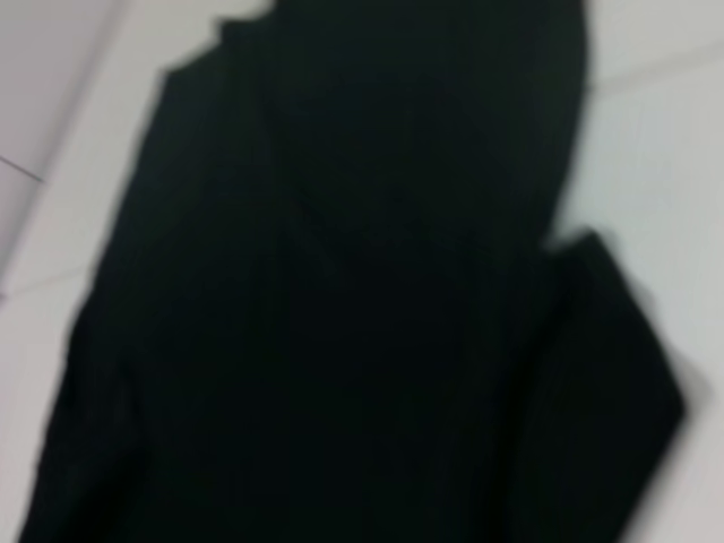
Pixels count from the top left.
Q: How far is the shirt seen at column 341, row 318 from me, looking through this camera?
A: Depth: 15.9 in.
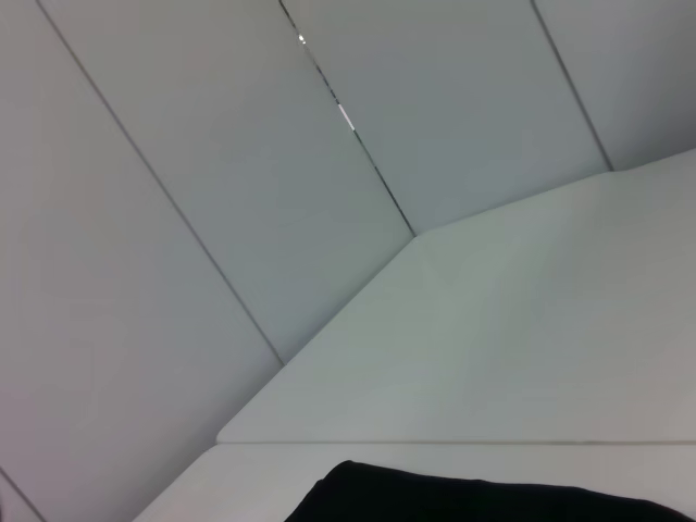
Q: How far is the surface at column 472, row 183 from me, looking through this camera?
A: Depth: 44.7 in.
